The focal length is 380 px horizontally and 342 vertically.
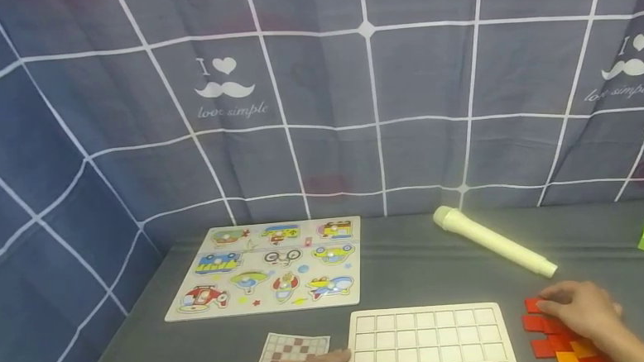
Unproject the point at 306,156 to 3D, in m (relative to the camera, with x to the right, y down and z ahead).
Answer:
(-0.025, -0.049, 0.700)

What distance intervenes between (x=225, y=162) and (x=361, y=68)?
31.7cm

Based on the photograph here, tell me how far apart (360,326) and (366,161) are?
0.307 m

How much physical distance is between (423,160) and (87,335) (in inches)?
22.60

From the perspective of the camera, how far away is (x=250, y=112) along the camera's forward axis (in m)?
0.658

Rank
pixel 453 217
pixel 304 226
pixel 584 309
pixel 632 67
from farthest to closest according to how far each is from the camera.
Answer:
pixel 304 226 > pixel 453 217 > pixel 632 67 > pixel 584 309

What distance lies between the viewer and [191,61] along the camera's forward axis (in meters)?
0.621

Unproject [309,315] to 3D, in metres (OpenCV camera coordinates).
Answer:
(-0.017, 0.227, 0.595)

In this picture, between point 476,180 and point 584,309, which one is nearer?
point 584,309

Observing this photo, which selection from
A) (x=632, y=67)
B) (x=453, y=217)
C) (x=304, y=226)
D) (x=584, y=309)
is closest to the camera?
(x=584, y=309)

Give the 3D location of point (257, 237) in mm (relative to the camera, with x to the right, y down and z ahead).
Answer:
(-118, 118, 765)

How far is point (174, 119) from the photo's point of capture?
26.26 inches

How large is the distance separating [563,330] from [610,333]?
0.105 m

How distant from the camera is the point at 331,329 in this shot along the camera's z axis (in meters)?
0.564

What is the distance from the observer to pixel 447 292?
0.573 m

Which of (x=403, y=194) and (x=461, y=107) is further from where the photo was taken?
(x=403, y=194)

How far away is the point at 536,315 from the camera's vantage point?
1.666 feet

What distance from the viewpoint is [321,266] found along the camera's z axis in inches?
26.46

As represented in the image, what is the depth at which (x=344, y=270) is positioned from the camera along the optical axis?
0.652m

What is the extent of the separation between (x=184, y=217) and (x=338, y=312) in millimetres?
386

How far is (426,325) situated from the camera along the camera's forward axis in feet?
1.751

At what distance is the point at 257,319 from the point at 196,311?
0.102m

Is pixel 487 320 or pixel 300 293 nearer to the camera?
pixel 487 320
